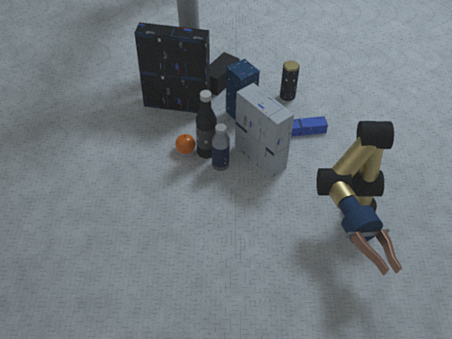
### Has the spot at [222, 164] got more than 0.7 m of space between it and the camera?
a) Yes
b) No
a) Yes

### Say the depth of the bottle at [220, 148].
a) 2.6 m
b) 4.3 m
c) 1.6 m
c) 1.6 m

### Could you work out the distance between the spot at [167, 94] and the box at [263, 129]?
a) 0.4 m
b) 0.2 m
a) 0.4 m

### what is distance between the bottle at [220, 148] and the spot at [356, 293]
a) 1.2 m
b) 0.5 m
b) 0.5 m

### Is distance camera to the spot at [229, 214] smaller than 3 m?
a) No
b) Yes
b) Yes

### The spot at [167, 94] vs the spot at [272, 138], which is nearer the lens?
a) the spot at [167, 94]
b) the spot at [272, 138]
b) the spot at [272, 138]

